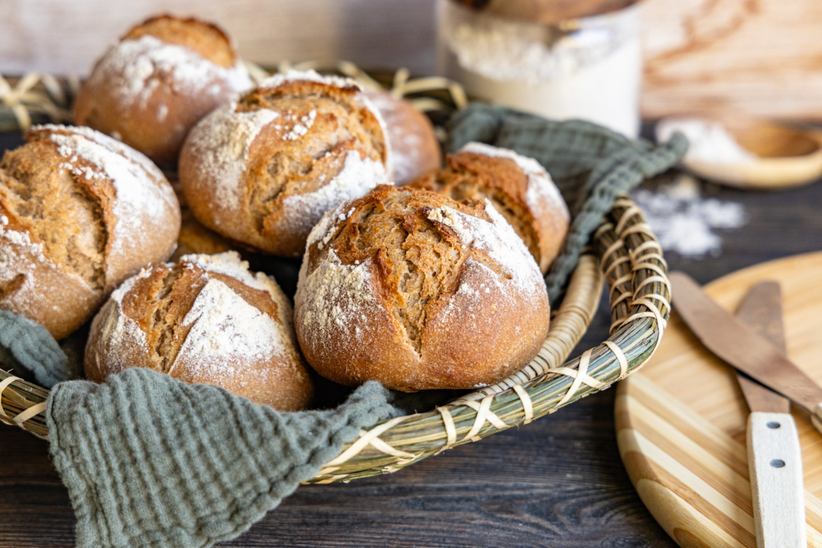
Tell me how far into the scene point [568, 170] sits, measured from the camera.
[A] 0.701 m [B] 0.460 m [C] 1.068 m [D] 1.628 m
B
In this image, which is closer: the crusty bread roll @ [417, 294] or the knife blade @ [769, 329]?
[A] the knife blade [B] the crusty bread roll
B
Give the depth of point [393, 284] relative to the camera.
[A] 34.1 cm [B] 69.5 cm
A
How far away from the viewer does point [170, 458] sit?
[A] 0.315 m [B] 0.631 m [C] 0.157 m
A
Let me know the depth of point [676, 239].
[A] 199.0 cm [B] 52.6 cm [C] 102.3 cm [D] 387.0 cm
B
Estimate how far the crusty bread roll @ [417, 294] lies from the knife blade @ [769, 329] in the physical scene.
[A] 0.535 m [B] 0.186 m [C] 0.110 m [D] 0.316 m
B
